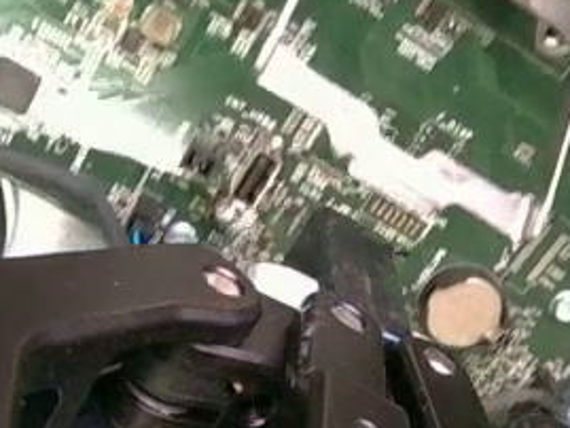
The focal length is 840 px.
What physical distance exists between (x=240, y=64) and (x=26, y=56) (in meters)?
0.049

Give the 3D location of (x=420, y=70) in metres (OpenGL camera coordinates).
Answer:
(0.031, 0.033, -0.199)

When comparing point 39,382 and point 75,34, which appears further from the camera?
point 75,34

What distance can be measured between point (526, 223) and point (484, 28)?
0.050 metres

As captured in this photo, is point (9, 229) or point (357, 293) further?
point (9, 229)

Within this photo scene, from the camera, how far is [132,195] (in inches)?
8.27

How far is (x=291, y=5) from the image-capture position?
0.634 ft

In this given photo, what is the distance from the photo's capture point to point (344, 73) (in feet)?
0.655

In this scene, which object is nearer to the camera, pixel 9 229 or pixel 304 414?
pixel 304 414

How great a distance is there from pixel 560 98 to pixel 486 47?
0.022 metres

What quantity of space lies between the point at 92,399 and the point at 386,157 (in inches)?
4.60

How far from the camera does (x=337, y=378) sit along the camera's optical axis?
0.328ft

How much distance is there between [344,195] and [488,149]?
0.037 m

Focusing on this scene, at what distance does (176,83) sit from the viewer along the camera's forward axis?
0.200 metres

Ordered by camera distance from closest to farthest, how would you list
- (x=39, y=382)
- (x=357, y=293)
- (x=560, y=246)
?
(x=39, y=382)
(x=357, y=293)
(x=560, y=246)

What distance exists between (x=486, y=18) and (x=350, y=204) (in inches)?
2.10

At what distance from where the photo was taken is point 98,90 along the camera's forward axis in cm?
20.1

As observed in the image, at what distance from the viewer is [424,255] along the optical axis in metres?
0.216

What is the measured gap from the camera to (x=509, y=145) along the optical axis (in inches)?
8.10

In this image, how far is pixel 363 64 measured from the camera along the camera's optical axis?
0.199 m

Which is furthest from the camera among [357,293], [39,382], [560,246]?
[560,246]

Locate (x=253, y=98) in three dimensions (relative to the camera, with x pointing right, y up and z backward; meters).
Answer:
(-0.007, 0.027, -0.202)

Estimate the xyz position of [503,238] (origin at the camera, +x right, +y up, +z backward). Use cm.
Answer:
(5.6, -0.6, -21.5)
